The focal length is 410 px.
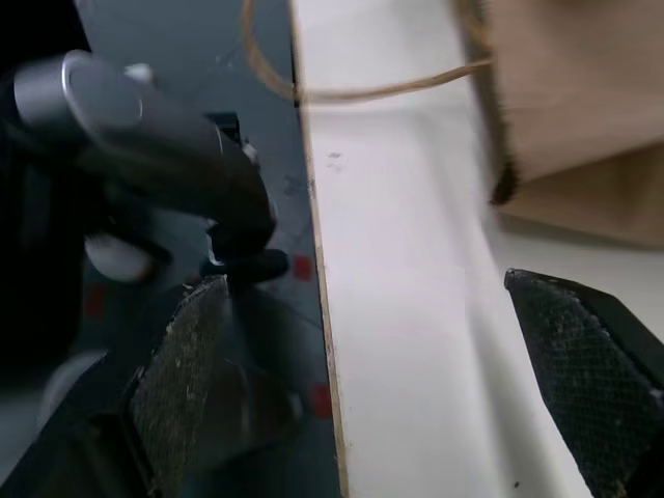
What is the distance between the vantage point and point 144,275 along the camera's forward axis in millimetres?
870

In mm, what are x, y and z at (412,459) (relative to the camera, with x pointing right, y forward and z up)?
(24, 118, -61)

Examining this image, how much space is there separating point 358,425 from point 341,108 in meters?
0.12

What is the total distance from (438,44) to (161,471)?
19.0 cm

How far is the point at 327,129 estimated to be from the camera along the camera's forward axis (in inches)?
6.64

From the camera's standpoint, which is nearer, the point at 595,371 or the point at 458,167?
the point at 595,371

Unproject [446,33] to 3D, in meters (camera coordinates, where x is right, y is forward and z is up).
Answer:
(0.054, 0.184, 0.097)

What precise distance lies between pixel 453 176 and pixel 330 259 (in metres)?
0.06

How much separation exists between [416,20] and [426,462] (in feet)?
0.60

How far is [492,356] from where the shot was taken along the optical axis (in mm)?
130

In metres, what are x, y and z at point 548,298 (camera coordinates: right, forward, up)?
(0.046, 0.085, -0.011)

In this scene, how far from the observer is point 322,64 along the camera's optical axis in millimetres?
182

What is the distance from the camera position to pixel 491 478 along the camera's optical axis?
118 mm

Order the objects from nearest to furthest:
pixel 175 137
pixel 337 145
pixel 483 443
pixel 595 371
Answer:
pixel 595 371 < pixel 483 443 < pixel 337 145 < pixel 175 137

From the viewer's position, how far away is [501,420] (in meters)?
0.12

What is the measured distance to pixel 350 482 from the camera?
119 millimetres

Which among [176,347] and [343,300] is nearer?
[176,347]

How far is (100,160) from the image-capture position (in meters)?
0.30

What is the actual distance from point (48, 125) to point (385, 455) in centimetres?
28.7

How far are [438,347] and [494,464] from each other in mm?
36

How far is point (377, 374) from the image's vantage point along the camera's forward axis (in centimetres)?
13.0

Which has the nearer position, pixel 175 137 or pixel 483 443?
pixel 483 443

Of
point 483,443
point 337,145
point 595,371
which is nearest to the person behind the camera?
point 595,371
